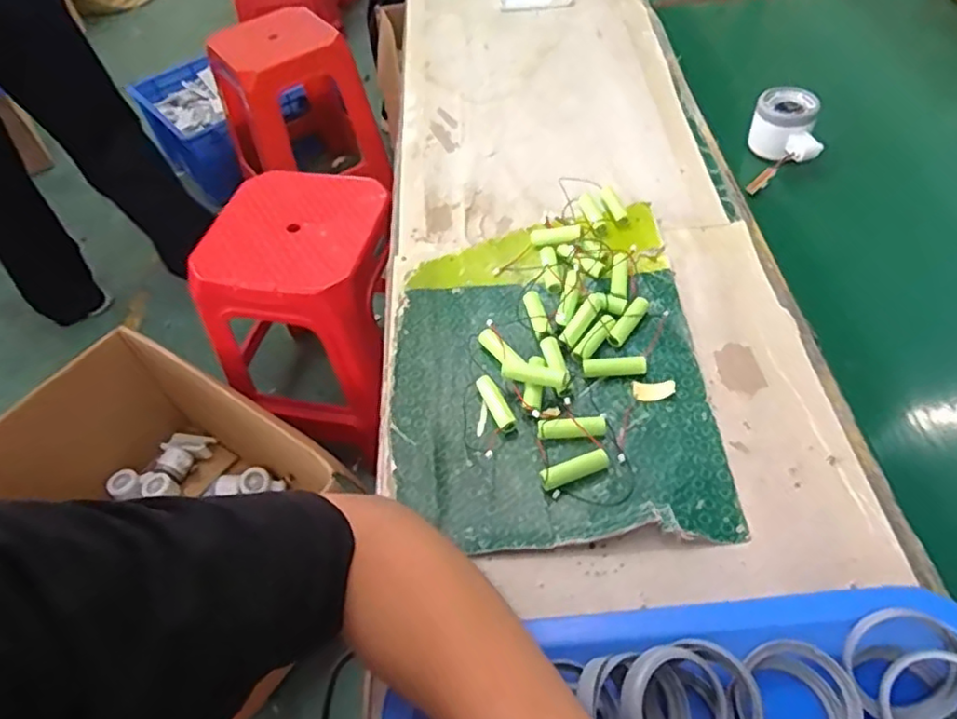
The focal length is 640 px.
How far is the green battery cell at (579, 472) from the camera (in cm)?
44.6
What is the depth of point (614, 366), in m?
0.494
